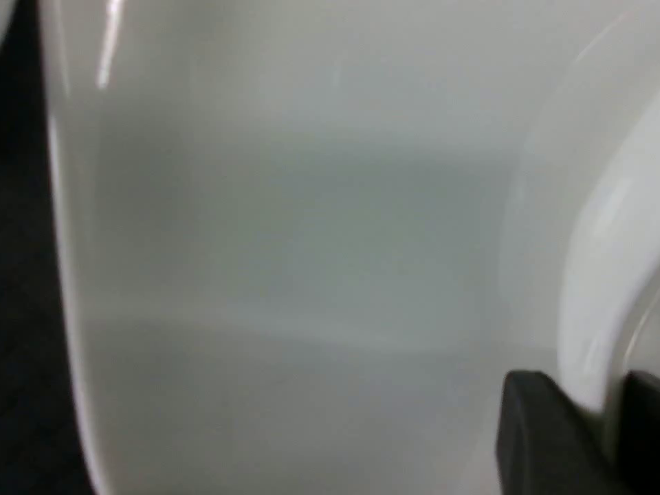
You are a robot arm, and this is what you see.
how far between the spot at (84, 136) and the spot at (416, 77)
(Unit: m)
Approximately 0.069 m.
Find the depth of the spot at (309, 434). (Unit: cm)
I'd estimate 15.2 cm.
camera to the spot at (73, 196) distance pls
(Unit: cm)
The depth is 13.5 cm.
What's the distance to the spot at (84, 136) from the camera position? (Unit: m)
0.130 m or so.
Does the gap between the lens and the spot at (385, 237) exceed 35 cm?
No.
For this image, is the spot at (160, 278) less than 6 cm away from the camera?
No.
